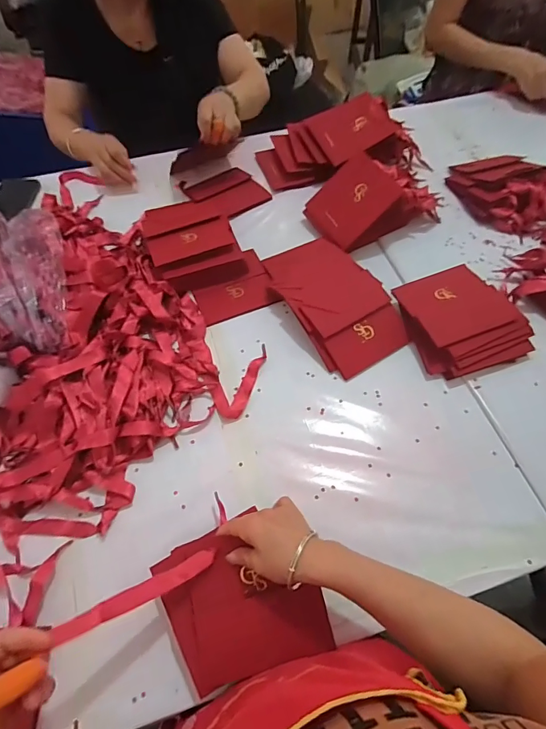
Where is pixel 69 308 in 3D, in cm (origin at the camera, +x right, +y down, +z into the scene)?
(-30.9, -8.4, 63.3)

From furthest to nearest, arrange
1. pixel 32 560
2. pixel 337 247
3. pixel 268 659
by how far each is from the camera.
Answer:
1. pixel 337 247
2. pixel 32 560
3. pixel 268 659

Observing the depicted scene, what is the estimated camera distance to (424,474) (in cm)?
56.9

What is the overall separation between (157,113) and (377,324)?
901 millimetres

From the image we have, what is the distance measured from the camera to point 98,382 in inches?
23.25

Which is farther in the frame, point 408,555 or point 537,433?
point 537,433

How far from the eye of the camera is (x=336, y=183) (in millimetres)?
779

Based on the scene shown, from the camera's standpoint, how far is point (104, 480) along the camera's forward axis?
55.7 cm

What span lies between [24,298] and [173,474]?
0.34 meters

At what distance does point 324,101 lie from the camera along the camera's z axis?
2022 millimetres

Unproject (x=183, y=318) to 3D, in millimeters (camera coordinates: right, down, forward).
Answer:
(-148, -76, 691)

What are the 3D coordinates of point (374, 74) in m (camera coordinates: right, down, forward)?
(0.378, -1.077, 1.549)

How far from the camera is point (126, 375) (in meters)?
0.59

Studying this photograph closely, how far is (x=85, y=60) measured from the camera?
1.05 m

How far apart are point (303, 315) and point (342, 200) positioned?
26.7cm

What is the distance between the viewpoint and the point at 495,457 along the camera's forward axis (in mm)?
586

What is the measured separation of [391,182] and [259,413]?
0.46m

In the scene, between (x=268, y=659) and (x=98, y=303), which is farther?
(x=98, y=303)

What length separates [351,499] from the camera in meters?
0.55

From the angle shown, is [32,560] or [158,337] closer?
[32,560]

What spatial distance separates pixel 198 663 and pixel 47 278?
56.0 centimetres

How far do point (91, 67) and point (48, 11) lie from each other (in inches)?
5.07

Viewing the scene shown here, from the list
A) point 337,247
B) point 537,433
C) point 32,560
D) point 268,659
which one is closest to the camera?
point 268,659
